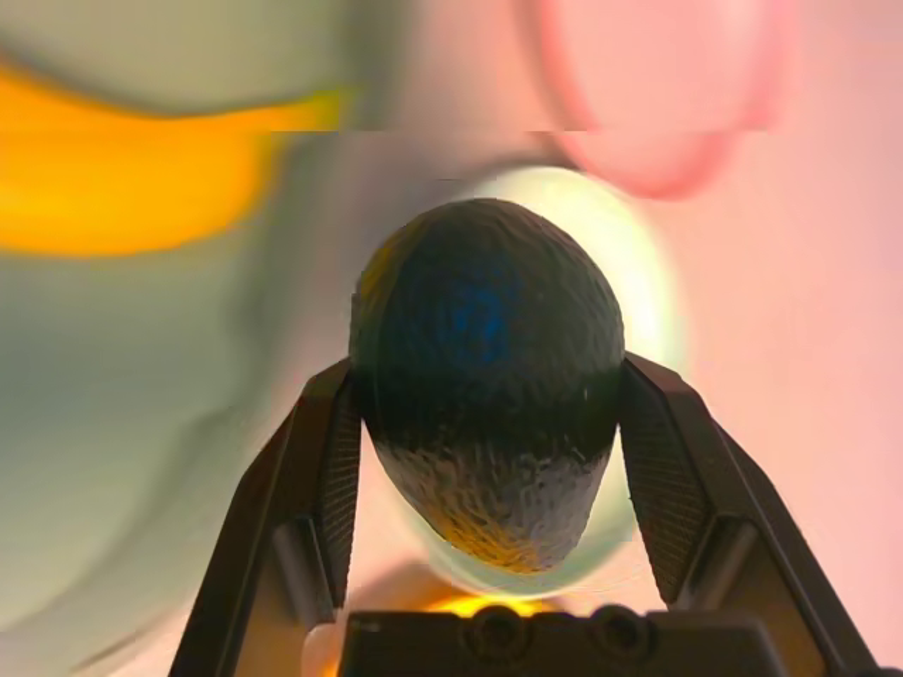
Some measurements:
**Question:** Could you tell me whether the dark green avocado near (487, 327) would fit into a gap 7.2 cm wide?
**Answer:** Yes

